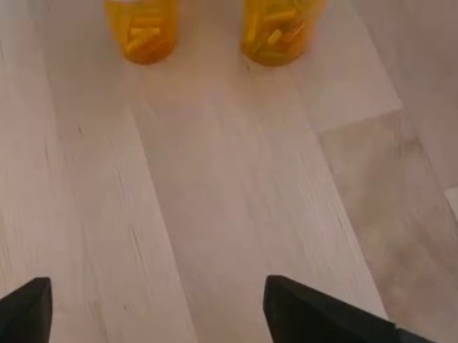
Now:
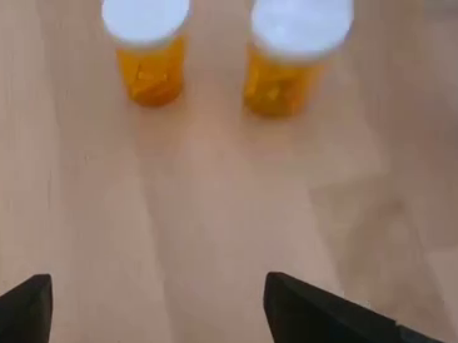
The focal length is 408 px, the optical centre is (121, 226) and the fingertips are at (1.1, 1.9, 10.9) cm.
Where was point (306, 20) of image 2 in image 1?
out of view
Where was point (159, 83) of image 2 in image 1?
[153, 37]
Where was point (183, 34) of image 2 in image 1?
out of view
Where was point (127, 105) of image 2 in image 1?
[121, 64]
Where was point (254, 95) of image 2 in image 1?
[254, 42]
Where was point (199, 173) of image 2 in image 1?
[201, 130]
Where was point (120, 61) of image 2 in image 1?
[111, 17]
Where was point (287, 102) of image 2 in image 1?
[288, 45]
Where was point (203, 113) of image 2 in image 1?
[201, 66]
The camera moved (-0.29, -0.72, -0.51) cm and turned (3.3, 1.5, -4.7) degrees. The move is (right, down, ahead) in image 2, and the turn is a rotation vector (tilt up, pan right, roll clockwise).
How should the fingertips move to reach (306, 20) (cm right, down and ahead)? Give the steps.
Same point in image 1: out of view, so can't triangulate
Depth ≈ 19.1 cm
Right of the camera ≈ 8.8 cm
Down from the camera ≈ -9.8 cm
Offset = (right, down, depth) - fingertips = (8.8, -9.8, 19.1) - (1.1, 1.9, 10.9) = (7.7, -11.7, 8.2) cm
Between the fingers? no
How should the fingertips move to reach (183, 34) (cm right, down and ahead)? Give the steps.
Same point in image 1: out of view, so can't triangulate
Depth ≈ 20.7 cm
Right of the camera = (x - centre x) × depth / focal length = (183 - 121) × 20.7 / 408 = 3.1 cm
Down from the camera = (y - centre y) × depth / focal length = (34 - 226) × 20.7 / 408 = -9.7 cm
Offset = (right, down, depth) - fingertips = (3.1, -9.7, 20.7) - (1.1, 1.9, 10.9) = (2.0, -11.6, 9.8) cm
Between the fingers? no
